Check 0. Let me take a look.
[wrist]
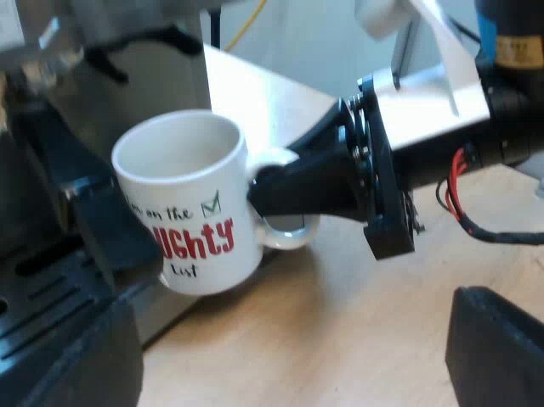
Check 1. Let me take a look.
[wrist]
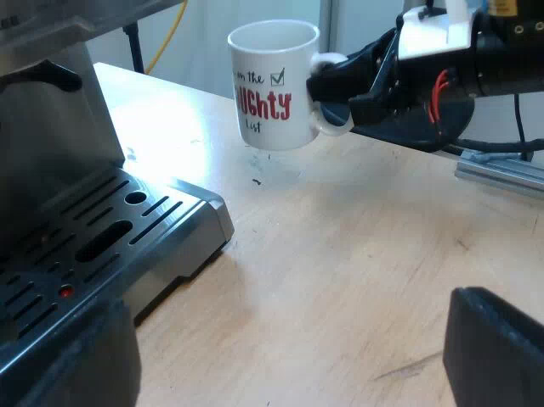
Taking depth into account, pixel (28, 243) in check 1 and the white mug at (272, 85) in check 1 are 23.7cm apart.
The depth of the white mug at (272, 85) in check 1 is 43.6cm.
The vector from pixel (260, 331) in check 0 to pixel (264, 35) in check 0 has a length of 120.3cm.
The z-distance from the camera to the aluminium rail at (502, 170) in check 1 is 56.8cm.
